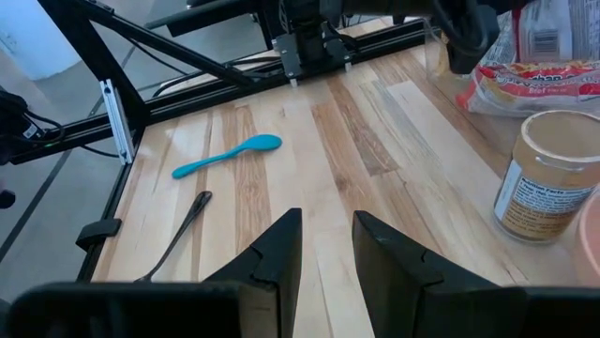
The distance from the fingertips to the metal spoon at [202, 197] is 0.34 m.
To point right at the pink bowl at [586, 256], I need to shift 0.18 m right and 0.07 m down.
The side offset from the fingertips to the small can works out to 0.17 m right.
